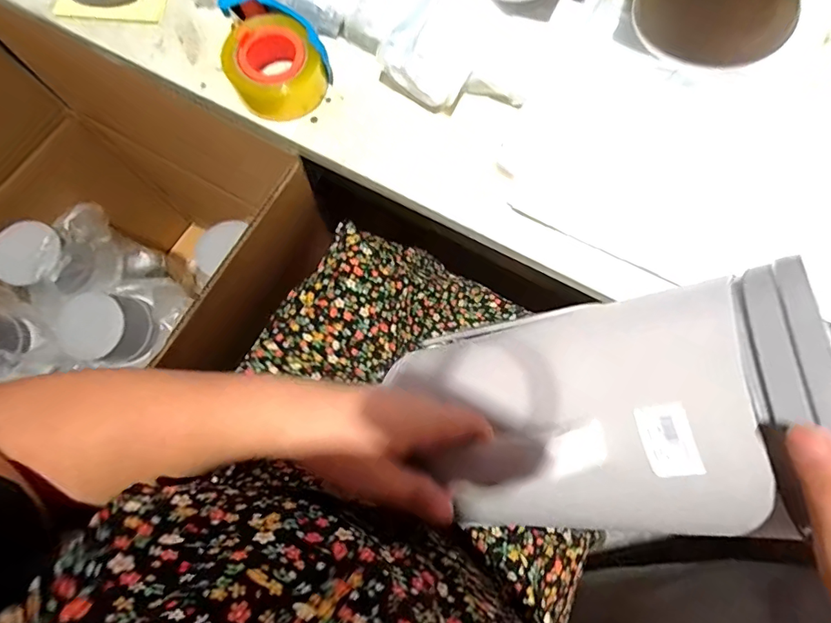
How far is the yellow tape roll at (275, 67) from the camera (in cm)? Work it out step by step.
Endpoints: (221, 67), (324, 67)
True size ≈ 12.1 cm
Size in the image = 324 - 221 = 103 px
Focal length ≈ 490 px
Distance from the camera = focal length · true size / size in the image = 490 · 12.1 / 103 = 57.6 cm
